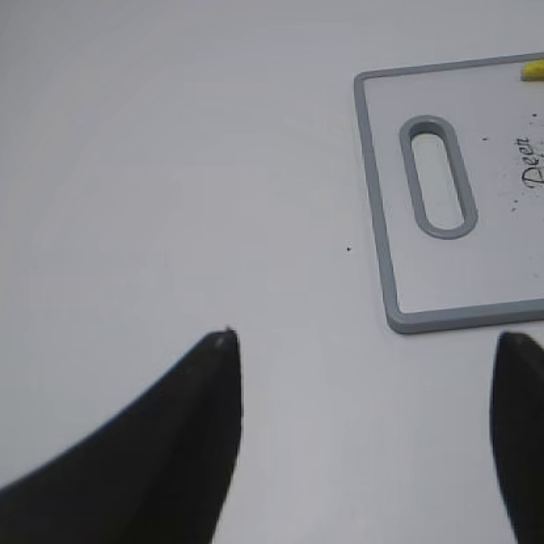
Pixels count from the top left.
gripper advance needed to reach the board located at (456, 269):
25.3 centimetres
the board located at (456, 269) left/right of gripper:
Right
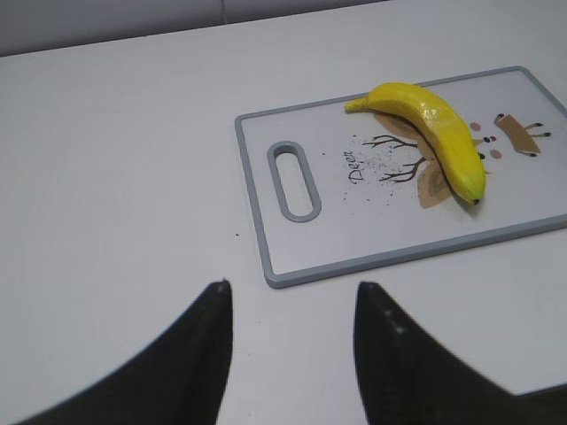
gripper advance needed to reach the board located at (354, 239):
25.7 centimetres
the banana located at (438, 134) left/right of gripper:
Right
